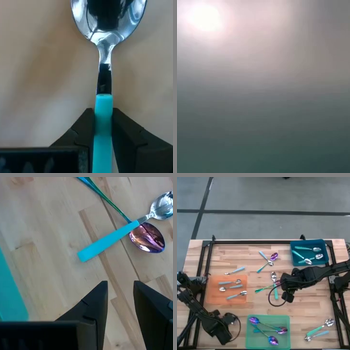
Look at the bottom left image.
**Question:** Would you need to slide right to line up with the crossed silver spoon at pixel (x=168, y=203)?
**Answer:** Yep.

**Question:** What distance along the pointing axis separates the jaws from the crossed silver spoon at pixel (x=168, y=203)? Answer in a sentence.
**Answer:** Counting only the direction the gripper points, the crossed silver spoon at pixel (x=168, y=203) is ahead of the jaw tips by 17.7 cm.

